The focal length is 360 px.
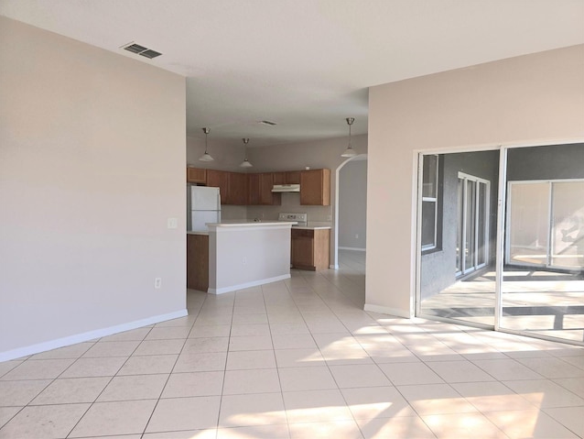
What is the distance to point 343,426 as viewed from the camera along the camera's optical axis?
2.12 metres

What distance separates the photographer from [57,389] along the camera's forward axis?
2.51 metres

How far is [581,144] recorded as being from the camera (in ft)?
11.0

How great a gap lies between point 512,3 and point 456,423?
2.92 metres

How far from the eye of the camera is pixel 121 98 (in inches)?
142

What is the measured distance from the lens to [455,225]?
4.28 m

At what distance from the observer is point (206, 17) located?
2.83 metres

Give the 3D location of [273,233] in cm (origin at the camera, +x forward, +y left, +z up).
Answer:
(632, 33, -24)

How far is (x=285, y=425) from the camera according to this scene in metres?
2.12

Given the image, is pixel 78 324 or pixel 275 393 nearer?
pixel 275 393

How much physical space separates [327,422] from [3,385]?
90.3 inches

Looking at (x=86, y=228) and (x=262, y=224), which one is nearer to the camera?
(x=86, y=228)

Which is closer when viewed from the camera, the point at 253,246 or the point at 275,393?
the point at 275,393

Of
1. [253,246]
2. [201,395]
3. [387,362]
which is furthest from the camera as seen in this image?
[253,246]

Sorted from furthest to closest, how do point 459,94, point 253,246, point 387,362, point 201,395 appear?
point 253,246 > point 459,94 > point 387,362 > point 201,395

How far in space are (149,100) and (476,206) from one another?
3.83 meters

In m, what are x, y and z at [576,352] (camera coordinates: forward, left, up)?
(3.24, -2.59, -1.21)

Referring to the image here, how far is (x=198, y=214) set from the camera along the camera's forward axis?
7094 mm

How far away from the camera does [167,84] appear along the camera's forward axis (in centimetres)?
402

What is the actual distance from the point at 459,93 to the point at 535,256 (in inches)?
74.9

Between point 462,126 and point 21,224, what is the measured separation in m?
4.31

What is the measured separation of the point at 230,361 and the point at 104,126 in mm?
2537

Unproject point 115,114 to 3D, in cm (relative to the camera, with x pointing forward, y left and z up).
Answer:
(358, 177, 106)
